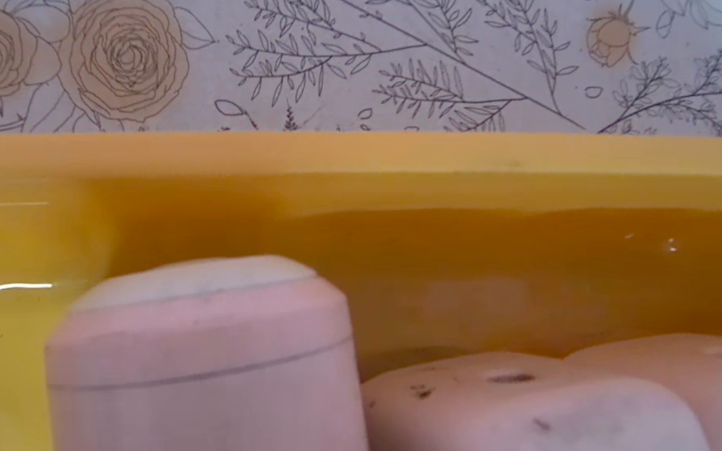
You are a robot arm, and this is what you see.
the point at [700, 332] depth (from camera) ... 225 mm
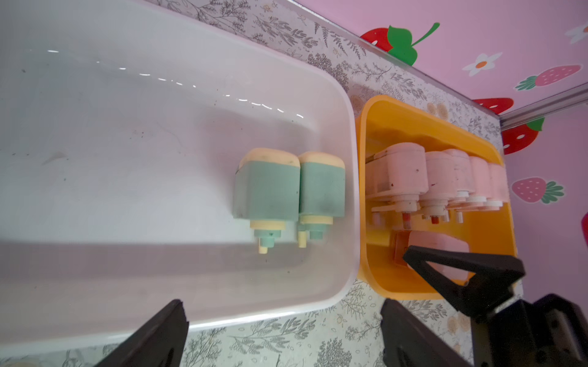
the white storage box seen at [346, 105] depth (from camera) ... 257 mm
